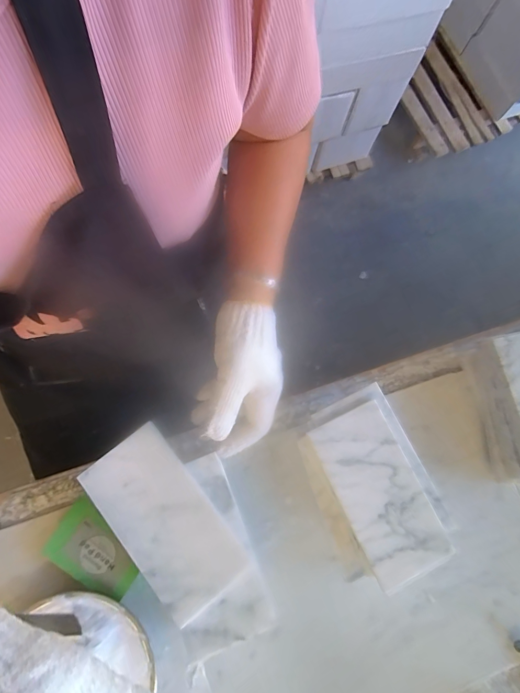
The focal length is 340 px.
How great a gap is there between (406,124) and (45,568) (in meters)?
1.47

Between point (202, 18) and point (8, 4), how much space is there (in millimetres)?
83

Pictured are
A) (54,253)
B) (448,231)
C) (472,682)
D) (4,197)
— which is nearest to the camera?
(4,197)

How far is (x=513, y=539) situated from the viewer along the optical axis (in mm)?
378

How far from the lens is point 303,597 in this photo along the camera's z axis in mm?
357

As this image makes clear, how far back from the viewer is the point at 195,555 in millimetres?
284

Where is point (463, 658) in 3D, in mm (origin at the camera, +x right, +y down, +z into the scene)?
(213, 327, 360)

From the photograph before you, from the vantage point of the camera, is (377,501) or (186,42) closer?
(186,42)

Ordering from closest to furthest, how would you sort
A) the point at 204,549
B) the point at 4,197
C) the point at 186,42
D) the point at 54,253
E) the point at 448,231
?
the point at 186,42, the point at 4,197, the point at 54,253, the point at 204,549, the point at 448,231

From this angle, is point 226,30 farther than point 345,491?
No

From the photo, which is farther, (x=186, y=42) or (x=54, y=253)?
(x=54, y=253)

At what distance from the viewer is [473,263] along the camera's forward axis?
125.5 centimetres

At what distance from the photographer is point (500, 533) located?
378mm

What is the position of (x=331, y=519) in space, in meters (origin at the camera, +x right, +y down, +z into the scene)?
(0.071, 0.173, 0.343)

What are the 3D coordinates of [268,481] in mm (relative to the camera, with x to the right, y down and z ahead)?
(9, 151, 383)

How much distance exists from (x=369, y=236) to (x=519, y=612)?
1.20m

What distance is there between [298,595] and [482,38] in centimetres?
147.1

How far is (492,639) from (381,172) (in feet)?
4.30

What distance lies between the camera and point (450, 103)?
1.08m

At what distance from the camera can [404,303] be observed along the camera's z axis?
4.344ft

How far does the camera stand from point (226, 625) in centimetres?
28.6

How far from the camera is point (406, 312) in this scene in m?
1.31

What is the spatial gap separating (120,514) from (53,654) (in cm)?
9.4
